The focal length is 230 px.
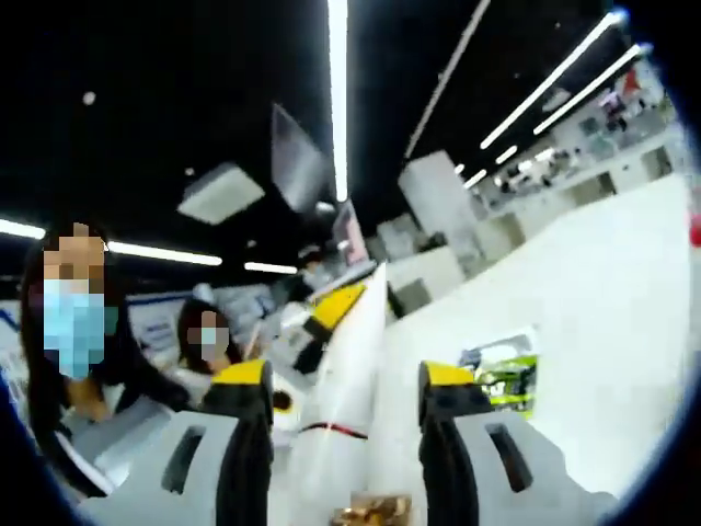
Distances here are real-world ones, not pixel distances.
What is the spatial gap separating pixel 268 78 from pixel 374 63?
128.8 centimetres

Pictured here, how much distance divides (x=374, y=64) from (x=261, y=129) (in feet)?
5.274

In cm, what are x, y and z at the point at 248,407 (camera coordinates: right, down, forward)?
(-3.5, 5.2, 6.6)

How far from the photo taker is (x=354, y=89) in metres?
2.405

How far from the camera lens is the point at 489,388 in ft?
0.618

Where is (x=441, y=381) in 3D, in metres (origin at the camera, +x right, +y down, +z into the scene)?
(0.039, 0.049, 0.081)

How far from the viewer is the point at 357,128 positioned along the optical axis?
3220 millimetres

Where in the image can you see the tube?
[344, 384]

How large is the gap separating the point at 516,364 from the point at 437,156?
511.0 centimetres

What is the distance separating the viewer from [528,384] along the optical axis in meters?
0.153

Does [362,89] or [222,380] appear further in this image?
[362,89]

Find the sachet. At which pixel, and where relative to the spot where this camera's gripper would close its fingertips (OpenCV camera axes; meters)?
(504,373), offset (0.164, 0.069, 0.067)

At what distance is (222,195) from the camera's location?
2657 mm

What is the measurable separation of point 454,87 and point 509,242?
8.549ft

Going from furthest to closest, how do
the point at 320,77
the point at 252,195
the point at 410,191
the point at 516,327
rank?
the point at 410,191
the point at 252,195
the point at 320,77
the point at 516,327

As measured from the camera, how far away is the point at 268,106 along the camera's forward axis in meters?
2.056

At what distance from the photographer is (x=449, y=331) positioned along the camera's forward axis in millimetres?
399

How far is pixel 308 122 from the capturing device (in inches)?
101.33
